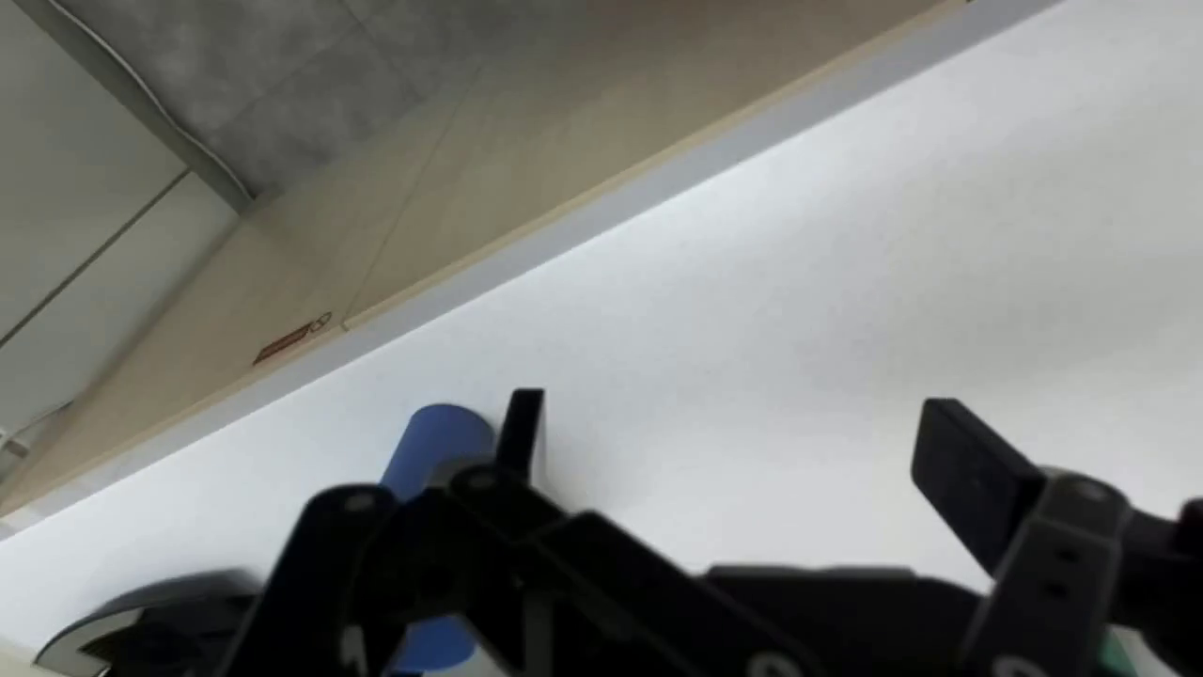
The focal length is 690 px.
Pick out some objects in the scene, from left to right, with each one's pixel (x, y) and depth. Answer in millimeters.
1. black plastic object: [181, 627]; 617 mm
2. blue cylinder: [435, 434]; 446 mm

